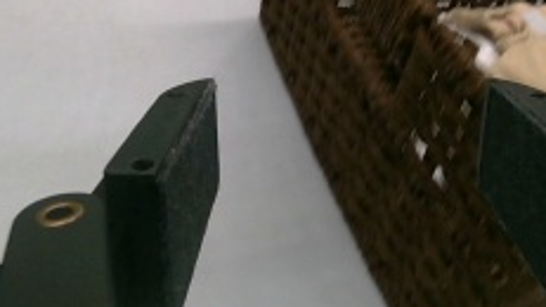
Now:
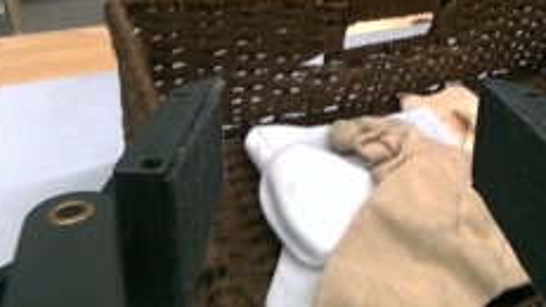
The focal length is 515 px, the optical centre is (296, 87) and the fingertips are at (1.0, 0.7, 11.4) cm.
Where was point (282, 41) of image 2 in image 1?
out of view
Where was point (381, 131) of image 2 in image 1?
[505, 10]
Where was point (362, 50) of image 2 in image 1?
out of view
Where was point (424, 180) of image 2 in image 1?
[545, 56]
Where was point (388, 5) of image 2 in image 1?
out of view
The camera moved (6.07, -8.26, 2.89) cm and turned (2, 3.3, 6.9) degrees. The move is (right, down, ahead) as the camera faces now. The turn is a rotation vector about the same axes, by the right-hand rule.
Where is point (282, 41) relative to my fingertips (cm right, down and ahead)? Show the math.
Same point in image 1: out of view, so can't triangulate
Depth ≈ 33.6 cm
Right of the camera = (x − centre x) × depth / focal length = (282 − 296) × 33.6 / 515 = -0.9 cm
Down from the camera = (y − centre y) × depth / focal length = (41 − 87) × 33.6 / 515 = -3.0 cm
Offset = (right, down, depth) − fingertips = (-0.9, -3.0, 33.6) − (1.0, 0.7, 11.4) = (-1.9, -3.7, 22.2) cm
Would closing now pinch that exact spot? no
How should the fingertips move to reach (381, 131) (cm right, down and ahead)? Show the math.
Same point in image 1: (505, 10)
Lens distortion: small
Without the rotation = (505, 10) rotated by (-2, -3.3, -6.9) degrees = (461, 8)
Shift in y = 8 − 131 = -123 px
Pixels from centre = 8 − 87 = -79 px
Depth = (focal length × move down − pixels from centre × move ahead) / shift = (515 × (-8.26) − (-79) × 2.89) / (-123) = (-4253.9 − (-228.31)) / (-123) = -4025.59 / (-123) = 32.7 cm
Right of the camera = (x − centre x) × depth / focal length = (381 − 296) × 32.7 / 515 = 5.4 cm
Down from the camera = (y − centre y) × depth / focal length = (131 − 87) × 32.7 / 515 = 2.8 cm
Offset = (right, down, depth) − fingertips = (5.4, 2.8, 32.7) − (1.0, 0.7, 11.4) = (4.4, 2.1, 21.3) cm
Would closing now pinch that exact spot? no
